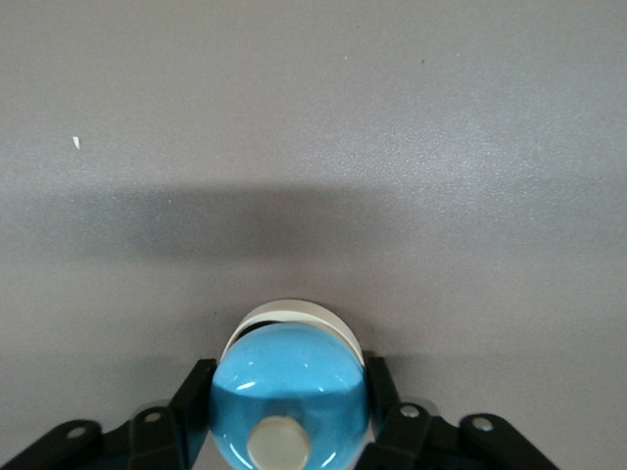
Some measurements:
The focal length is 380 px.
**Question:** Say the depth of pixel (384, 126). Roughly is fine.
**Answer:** About 15 centimetres.

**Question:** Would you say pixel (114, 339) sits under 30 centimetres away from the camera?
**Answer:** Yes.

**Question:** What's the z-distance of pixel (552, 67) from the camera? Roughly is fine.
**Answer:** About 14 centimetres.

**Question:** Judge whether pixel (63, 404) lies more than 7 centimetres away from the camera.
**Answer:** Yes.

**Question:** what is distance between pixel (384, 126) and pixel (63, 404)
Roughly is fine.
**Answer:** About 18 centimetres.

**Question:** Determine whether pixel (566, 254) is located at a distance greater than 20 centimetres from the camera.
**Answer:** No.

